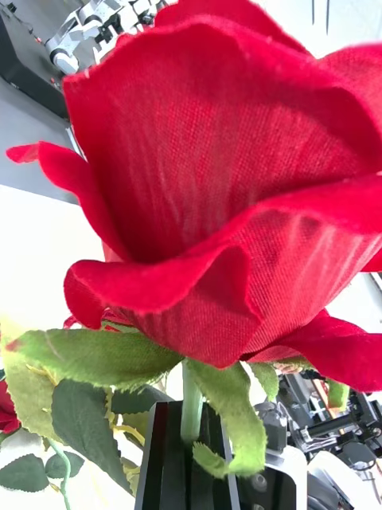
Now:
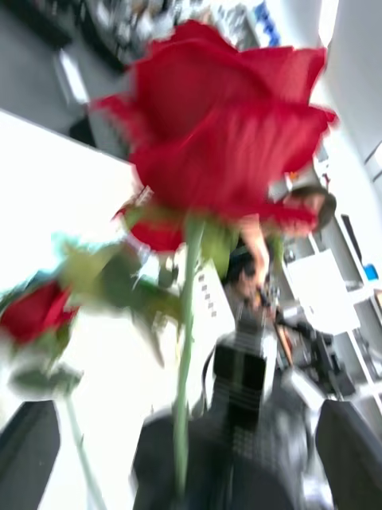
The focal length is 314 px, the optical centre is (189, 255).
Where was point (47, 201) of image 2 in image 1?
[47, 266]
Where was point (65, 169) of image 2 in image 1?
[67, 231]
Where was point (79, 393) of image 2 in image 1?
[80, 482]
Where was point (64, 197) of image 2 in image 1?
[65, 260]
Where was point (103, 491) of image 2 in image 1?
out of view
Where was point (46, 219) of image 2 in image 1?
[45, 285]
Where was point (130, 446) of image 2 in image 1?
out of view
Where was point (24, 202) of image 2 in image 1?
[21, 270]
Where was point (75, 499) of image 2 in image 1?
out of view
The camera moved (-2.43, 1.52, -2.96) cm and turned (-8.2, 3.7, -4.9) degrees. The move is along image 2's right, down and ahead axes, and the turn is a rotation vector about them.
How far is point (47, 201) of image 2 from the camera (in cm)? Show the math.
Match in image 1: (47, 266)
Lens distortion: small
Without the rotation = (47, 266) rotated by (8.2, -3.7, 4.9) degrees = (22, 207)
Shift in x = 22 − 47 = -25 px
Pixels from centre = 22 − 189 = -167 px
Depth = (focal length × move right − pixels from centre × move ahead) ÷ shift = (314 × (-2.43) − (-167) × (-2.96)) ÷ (-25) = (-763.02 − 494.32) ÷ (-25) = -1257.34 ÷ (-25) = 50.3 cm
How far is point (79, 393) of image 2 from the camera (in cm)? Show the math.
Match in image 1: (80, 482)
Lens distortion: too large to triangulate
Depth by eye ≈ 41.3 cm
